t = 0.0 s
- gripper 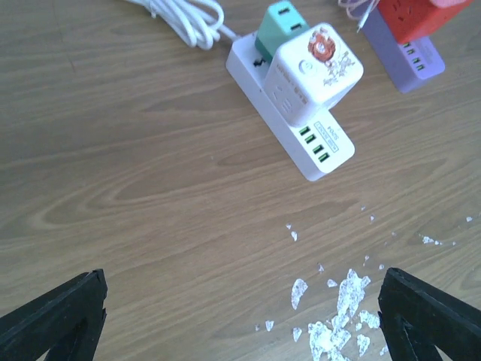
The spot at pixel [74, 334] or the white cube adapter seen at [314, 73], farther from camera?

white cube adapter seen at [314, 73]

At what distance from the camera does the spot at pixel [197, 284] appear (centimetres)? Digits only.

25.7

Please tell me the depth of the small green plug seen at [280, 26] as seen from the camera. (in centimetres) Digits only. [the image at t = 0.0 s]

24.8

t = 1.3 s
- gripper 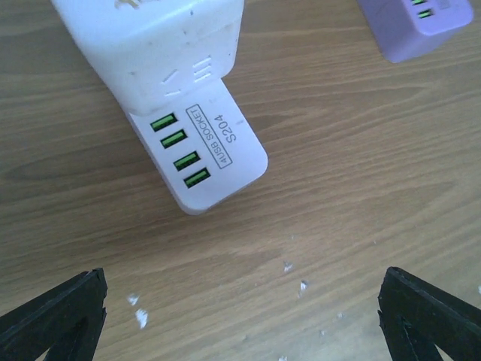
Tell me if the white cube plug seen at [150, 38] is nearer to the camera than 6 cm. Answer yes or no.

No

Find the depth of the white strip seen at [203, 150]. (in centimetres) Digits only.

14.2

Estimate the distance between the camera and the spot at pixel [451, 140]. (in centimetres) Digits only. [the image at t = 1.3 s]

20.9

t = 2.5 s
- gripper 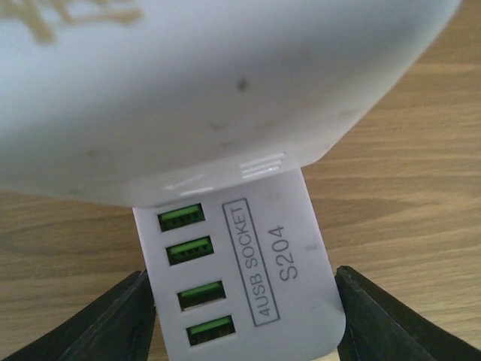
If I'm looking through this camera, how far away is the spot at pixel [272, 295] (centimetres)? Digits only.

8.0

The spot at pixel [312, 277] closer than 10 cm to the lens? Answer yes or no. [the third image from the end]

No

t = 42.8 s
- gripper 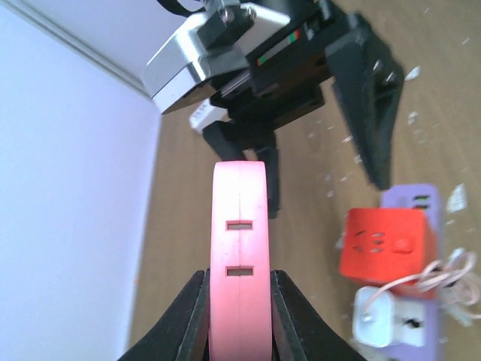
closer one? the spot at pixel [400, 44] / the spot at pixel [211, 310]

spot at pixel [211, 310]

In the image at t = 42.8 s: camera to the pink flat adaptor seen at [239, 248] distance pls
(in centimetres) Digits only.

8.2

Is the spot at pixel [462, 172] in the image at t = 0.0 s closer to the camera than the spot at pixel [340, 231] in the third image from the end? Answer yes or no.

No

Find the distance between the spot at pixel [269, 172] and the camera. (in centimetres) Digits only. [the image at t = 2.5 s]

8.0

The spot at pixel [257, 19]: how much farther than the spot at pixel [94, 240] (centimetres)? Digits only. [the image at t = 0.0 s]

9.1

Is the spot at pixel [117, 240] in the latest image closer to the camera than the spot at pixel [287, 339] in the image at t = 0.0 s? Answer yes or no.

No

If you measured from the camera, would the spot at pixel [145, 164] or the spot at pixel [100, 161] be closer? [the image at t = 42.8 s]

spot at pixel [100, 161]

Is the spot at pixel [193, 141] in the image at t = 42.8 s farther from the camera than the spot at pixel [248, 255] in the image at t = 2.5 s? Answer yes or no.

Yes

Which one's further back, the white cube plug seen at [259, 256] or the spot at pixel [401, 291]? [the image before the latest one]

spot at pixel [401, 291]

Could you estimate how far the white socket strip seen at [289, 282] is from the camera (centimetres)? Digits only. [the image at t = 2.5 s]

8.0

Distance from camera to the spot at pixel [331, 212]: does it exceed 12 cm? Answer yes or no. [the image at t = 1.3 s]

Yes

